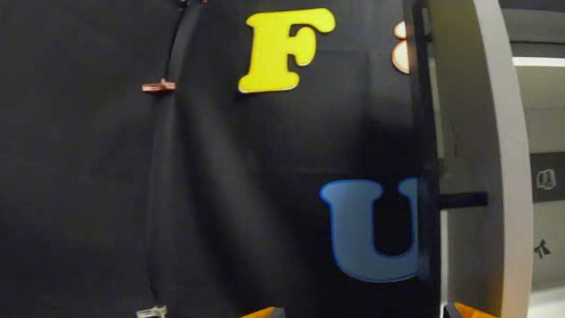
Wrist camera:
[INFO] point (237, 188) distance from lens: 87.8 centimeters.
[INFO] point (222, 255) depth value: 85.0 centimeters.
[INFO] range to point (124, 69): 78.8 centimeters.
